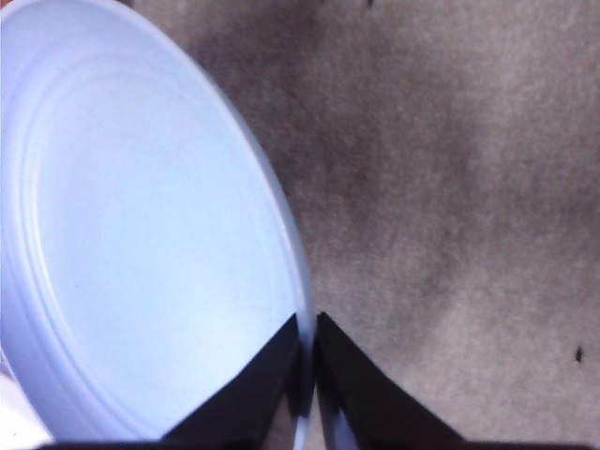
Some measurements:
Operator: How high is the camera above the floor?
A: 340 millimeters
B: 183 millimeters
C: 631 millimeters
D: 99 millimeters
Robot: B: 183 millimeters
